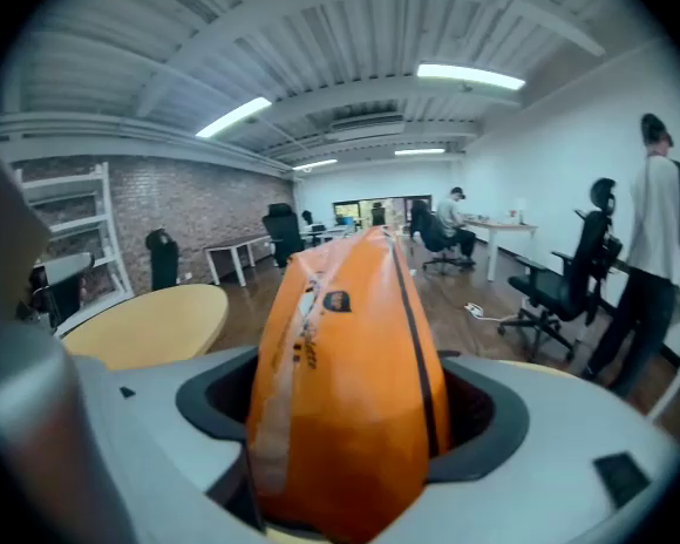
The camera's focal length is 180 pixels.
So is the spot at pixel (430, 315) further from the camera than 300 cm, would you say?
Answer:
nope
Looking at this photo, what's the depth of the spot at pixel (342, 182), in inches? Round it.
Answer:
The spot at pixel (342, 182) sits about 209 in away.
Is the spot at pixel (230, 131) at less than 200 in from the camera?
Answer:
yep
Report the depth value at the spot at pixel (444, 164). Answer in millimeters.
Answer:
About 4597 mm.
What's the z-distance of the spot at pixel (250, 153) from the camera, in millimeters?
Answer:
3179 mm from the camera.
